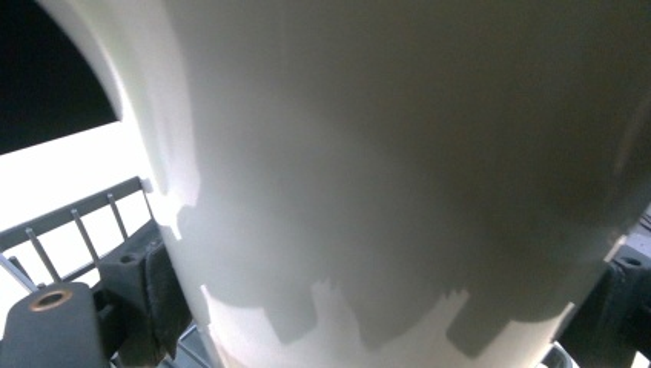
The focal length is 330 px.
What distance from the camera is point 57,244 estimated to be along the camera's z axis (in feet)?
0.958

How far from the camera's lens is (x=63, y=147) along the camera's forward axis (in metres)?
0.453

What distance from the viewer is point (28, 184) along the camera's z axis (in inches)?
14.73

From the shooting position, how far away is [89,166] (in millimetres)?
416

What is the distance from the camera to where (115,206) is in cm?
19.4

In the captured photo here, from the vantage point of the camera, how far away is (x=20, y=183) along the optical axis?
1.232ft

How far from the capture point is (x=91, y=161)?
0.423 meters
